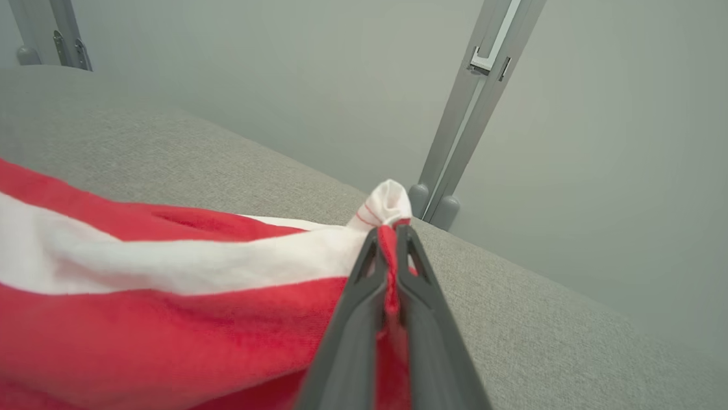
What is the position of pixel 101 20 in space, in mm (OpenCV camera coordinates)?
(-642, -452, 787)

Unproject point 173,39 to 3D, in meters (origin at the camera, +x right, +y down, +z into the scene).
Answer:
(-0.427, -0.371, 0.727)

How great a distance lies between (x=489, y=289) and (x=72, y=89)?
0.553m

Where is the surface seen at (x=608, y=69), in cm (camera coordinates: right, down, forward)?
(33.8, -18.8, 42.0)

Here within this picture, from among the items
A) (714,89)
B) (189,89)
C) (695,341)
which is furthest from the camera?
(189,89)

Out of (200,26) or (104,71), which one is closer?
(200,26)

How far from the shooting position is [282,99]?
0.683 metres

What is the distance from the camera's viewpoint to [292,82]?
2.138 feet

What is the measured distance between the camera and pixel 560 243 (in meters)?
0.580

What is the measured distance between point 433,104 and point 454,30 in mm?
118

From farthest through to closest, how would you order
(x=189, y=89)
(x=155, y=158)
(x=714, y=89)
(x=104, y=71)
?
(x=104, y=71) > (x=189, y=89) > (x=714, y=89) > (x=155, y=158)

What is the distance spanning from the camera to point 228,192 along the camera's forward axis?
31.3 cm

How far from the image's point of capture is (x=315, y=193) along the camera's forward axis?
13.83 inches

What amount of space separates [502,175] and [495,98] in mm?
136

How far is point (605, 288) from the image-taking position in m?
0.581

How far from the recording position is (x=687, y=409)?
237 millimetres

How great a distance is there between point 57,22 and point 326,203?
0.970 m

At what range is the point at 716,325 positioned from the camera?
1.691ft

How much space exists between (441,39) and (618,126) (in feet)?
0.965

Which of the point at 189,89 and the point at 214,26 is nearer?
the point at 214,26

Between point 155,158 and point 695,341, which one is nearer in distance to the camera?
point 155,158

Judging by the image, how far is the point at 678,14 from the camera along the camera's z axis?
360 mm

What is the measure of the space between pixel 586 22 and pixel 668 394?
0.439 metres
